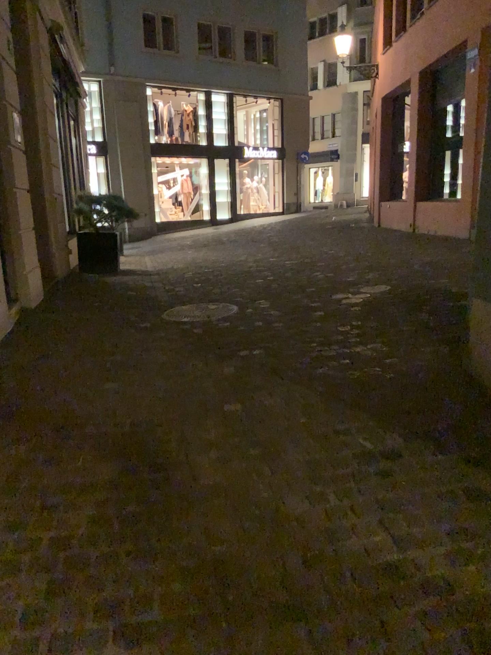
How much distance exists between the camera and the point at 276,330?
4137mm

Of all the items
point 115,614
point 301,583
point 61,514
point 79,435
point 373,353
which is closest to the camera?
point 115,614

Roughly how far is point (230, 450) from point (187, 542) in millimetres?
617

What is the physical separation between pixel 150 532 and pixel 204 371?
1522 mm

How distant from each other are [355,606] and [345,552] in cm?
22

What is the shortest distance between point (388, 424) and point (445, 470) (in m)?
0.41

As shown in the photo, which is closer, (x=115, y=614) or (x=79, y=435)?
(x=115, y=614)

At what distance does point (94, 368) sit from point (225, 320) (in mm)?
1351

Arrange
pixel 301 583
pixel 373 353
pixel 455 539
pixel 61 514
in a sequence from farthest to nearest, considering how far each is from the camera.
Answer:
pixel 373 353 > pixel 61 514 > pixel 455 539 > pixel 301 583

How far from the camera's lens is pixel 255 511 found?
6.80 ft

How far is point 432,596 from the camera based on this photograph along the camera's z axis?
1.67m

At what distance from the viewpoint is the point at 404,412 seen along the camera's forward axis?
274 cm

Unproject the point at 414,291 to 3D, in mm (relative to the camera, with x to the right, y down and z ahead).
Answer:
(1511, -254, 4840)

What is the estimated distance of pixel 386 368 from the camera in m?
3.24

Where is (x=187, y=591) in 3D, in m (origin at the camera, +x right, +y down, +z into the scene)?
(-0.18, 0.85, 1.70)

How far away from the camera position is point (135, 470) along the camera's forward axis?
2324 millimetres

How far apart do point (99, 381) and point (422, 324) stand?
7.48 ft

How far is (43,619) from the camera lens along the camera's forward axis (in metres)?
1.58

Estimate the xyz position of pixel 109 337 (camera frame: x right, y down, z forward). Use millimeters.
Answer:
(-1015, 132, 4109)

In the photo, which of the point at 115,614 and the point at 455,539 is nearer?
the point at 115,614

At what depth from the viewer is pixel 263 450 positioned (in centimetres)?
248

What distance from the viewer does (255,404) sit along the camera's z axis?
2912 millimetres

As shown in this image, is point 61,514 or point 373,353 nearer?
point 61,514
